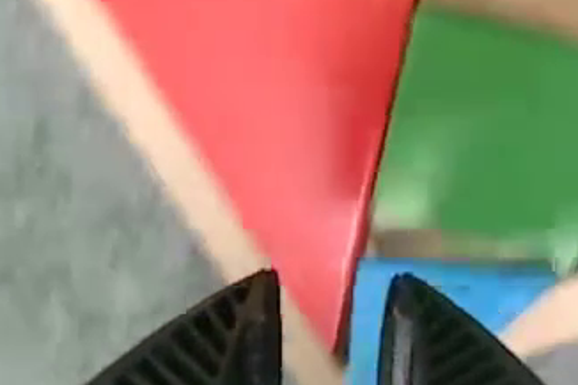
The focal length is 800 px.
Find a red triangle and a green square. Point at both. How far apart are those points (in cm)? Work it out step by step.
Red triangle: pixel (270, 57), depth ≈ 13.5 cm
Green square: pixel (511, 114), depth ≈ 12.6 cm
Difference in the image plane ≈ 4.0 cm
Depth difference = 13.5 − 12.6 = 0.9 cm
Distance = √(difference in the image plane² + depth difference²) = √(4.0² + 0.9²) = 4.1 cm
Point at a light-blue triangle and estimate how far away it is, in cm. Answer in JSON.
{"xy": [495, 291], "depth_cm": 13.7}
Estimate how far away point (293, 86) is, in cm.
13.6
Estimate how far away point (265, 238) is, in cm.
14.9
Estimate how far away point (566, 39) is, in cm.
11.9
